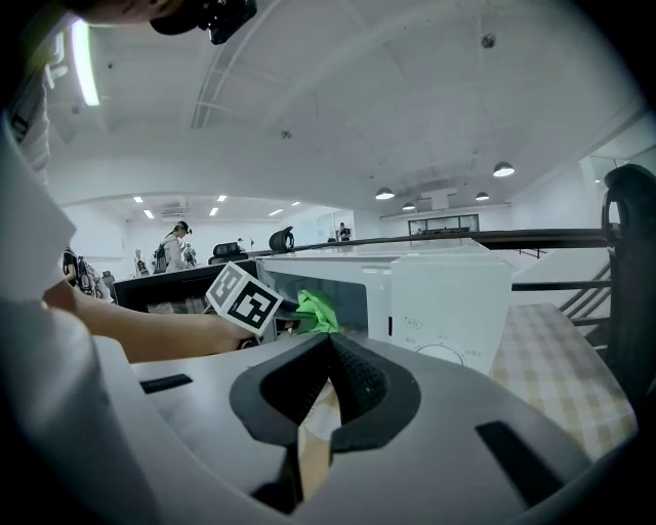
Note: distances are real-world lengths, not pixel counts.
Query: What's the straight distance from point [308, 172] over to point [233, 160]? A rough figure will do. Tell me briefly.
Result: Around 1.9 metres.
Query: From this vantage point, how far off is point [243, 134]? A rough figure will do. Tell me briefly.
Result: 2.5 metres, roughly.
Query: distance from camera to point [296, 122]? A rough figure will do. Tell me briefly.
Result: About 2.6 metres from the camera.
